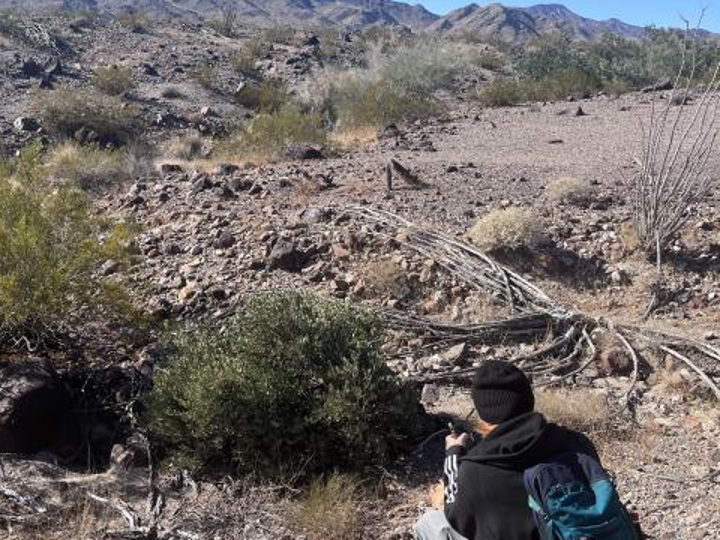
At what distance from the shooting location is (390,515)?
423 centimetres

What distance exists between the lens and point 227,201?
8.83m

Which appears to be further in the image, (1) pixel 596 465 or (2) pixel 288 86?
(2) pixel 288 86

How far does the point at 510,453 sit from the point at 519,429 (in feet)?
0.31

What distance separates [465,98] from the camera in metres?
21.7

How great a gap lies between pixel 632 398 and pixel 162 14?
222 feet

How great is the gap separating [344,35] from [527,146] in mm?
25428

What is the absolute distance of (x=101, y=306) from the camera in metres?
5.96

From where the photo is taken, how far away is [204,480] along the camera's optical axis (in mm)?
4657

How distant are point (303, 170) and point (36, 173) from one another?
176 inches

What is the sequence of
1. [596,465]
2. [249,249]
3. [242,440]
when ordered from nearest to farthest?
[596,465] < [242,440] < [249,249]

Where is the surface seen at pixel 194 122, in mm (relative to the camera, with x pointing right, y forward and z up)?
(-3807, 18059, 3393)

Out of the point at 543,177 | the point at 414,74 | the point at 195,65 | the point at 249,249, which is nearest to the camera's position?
the point at 249,249

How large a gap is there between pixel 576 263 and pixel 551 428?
4589 mm

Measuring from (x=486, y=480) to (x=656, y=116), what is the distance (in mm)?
13314

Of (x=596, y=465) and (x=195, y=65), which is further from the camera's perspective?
(x=195, y=65)

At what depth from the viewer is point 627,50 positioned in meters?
26.2

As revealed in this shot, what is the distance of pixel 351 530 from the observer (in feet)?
13.1

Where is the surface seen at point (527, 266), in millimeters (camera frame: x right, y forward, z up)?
(1485, 7145, 33)

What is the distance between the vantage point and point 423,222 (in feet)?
25.7

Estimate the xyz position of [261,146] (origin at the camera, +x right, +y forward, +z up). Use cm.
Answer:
(-159, 1278, 200)

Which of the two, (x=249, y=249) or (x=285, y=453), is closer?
(x=285, y=453)

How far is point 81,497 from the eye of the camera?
4425 mm
